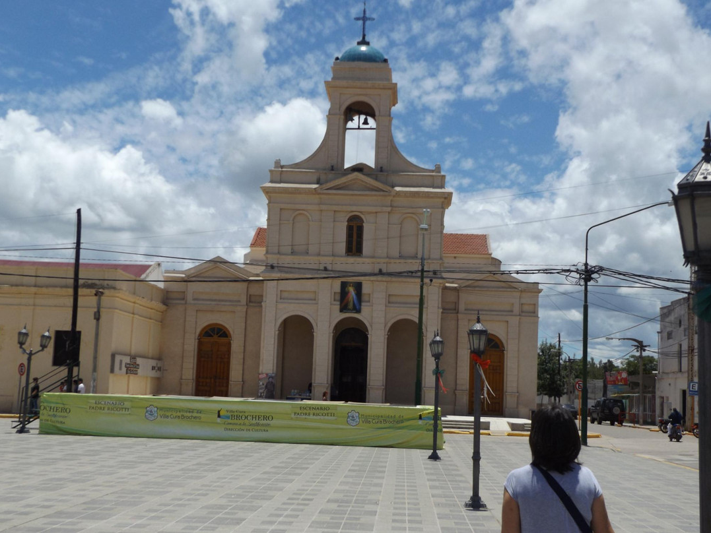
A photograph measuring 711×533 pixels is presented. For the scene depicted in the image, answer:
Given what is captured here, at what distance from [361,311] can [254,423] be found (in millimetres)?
15680

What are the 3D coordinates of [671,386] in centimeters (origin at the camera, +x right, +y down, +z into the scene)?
(2121, 804, 5232)

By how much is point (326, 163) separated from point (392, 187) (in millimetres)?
3762

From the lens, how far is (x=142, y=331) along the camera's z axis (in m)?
38.3

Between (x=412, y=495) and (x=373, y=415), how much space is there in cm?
1057

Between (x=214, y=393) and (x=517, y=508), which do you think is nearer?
(x=517, y=508)

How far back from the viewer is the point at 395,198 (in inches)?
1583

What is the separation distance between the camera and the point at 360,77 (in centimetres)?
4128

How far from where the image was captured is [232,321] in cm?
4134

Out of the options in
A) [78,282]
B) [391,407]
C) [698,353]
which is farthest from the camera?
[78,282]

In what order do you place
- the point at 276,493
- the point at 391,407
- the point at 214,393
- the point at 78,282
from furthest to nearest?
the point at 214,393 → the point at 78,282 → the point at 391,407 → the point at 276,493

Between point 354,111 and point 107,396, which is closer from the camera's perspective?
point 107,396

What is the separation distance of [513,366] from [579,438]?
37.1 metres

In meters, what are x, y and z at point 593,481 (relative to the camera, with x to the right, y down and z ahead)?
(1.32, 1.20, 4.34)

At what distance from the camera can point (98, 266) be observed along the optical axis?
36.9 meters

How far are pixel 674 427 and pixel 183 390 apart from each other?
936 inches

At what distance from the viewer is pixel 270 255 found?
131 feet

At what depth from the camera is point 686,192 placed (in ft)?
17.8

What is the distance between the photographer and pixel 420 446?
78.8 feet

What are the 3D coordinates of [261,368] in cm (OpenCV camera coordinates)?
(-471, 512, 3915)

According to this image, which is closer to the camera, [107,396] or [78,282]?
[107,396]

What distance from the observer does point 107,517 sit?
10.5 metres

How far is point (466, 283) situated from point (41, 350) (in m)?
21.7
